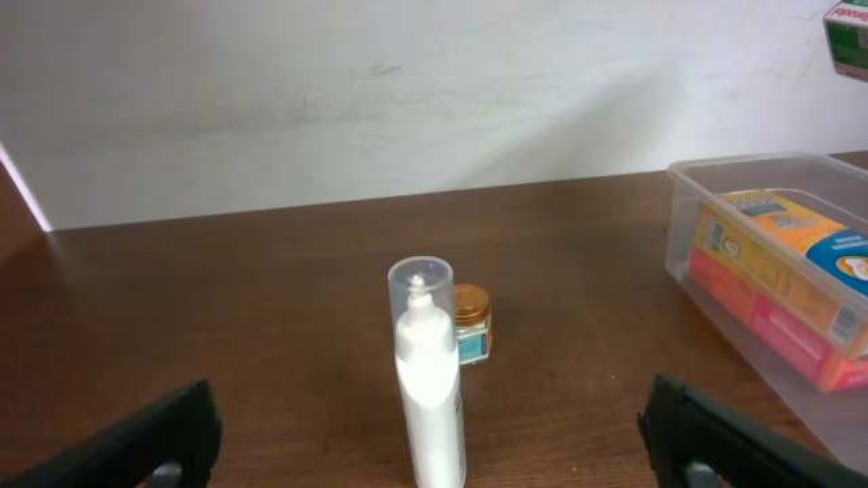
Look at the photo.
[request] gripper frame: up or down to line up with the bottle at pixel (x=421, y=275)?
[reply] For pointing at the bottle at pixel (x=421, y=275), the required vertical shift in the tool frame is down.
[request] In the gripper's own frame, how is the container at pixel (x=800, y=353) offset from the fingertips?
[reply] Shift 0.224m to the right, 0.104m down and 0.140m forward.
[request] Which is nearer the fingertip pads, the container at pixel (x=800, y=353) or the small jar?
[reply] Should be the small jar.
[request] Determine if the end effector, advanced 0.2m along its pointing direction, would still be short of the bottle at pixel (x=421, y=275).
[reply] No.
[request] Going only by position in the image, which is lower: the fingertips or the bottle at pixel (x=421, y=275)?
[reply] In the image, the fingertips appear lower than the bottle at pixel (x=421, y=275).
